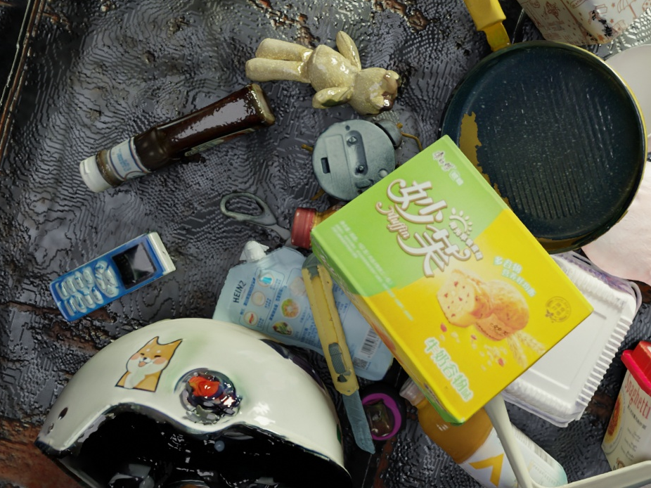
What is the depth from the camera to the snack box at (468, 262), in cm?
57.9
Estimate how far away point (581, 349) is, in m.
0.628
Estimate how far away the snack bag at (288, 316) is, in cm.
66.4
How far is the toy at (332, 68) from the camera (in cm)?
65.2
